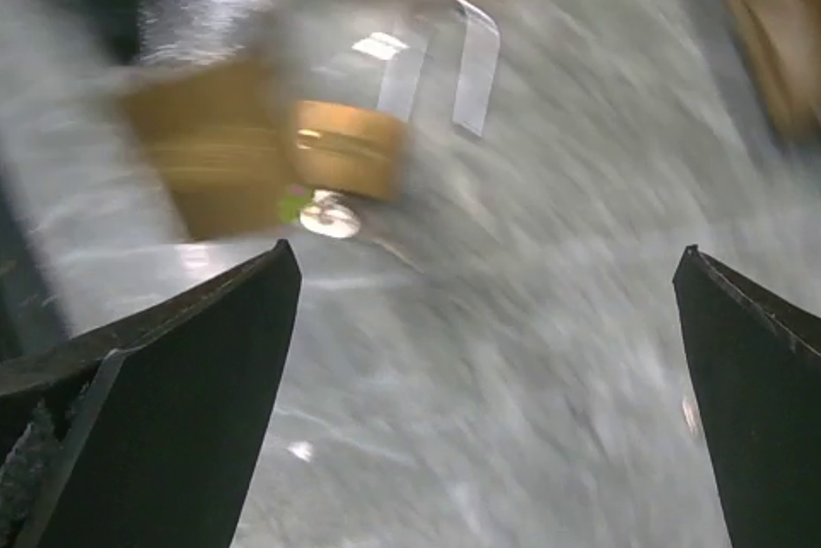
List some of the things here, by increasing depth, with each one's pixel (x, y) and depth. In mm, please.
- brown cardboard box: [215, 137], 182 mm
- small brown container: [340, 149], 346 mm

